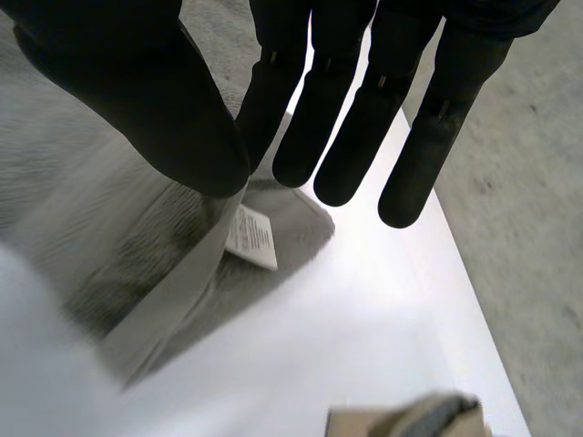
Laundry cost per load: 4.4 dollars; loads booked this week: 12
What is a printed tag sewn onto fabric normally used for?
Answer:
It normally gives information such as the material and how to wash it.
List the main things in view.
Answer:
Black robotic fingers, grey fabric, white tag, white surface, tan and brown object, grey floor
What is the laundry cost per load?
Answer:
The laundry cost is 4.4 dollars per load.
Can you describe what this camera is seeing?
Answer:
Black robotic fingers reach down over a grey piece of fabric lying on a white surface. A white tag with print on it is attached to the fabric, and a tan and brown object is partly visible at the bottom edge. A speckled grey floor can be seen on the right.
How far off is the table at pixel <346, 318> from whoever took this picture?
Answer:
Approximately 31.7 cm.
